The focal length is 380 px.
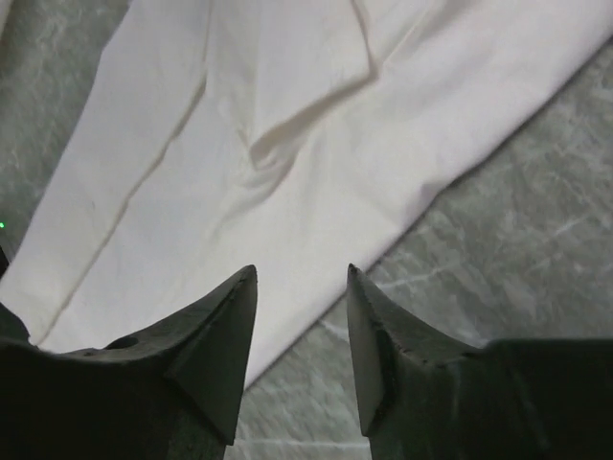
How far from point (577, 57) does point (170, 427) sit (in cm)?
20.1

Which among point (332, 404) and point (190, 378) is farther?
point (332, 404)

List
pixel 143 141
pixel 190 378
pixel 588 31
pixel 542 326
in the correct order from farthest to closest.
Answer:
pixel 143 141
pixel 542 326
pixel 588 31
pixel 190 378

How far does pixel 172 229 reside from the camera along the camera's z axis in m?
0.306

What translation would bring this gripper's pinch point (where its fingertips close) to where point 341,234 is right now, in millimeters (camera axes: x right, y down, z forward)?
(22, -15, 78)

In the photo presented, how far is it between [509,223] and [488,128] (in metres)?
0.049

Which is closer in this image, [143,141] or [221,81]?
[221,81]

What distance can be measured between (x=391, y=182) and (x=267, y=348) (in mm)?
152

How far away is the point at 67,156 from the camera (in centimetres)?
36.9

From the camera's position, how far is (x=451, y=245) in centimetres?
20.4

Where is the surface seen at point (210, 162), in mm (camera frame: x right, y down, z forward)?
(-76, -48, 275)

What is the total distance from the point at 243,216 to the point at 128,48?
0.183 meters

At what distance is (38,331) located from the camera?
1.437ft

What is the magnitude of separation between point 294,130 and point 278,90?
0.028 meters

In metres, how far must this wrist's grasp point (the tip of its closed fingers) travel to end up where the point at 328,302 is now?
0.100

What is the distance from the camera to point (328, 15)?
21.3 centimetres

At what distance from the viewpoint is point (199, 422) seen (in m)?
0.077

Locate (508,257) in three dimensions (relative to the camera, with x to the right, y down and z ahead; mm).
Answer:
(99, 15, 191)

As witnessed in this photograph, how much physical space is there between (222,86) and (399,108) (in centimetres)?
13.1

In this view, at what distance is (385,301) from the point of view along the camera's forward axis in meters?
0.105

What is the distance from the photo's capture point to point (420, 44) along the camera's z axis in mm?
187

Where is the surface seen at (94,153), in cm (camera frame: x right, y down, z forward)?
(-20.3, -6.9, 34.5)

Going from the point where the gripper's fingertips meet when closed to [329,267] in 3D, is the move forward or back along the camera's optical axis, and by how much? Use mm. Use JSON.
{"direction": "forward", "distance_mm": 87}

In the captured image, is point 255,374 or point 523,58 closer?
point 523,58

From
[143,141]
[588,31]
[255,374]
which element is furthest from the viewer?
[143,141]

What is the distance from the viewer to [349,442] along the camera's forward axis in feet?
0.823

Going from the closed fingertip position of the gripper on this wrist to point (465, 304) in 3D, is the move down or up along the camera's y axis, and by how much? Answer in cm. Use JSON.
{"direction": "down", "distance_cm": 2.3}
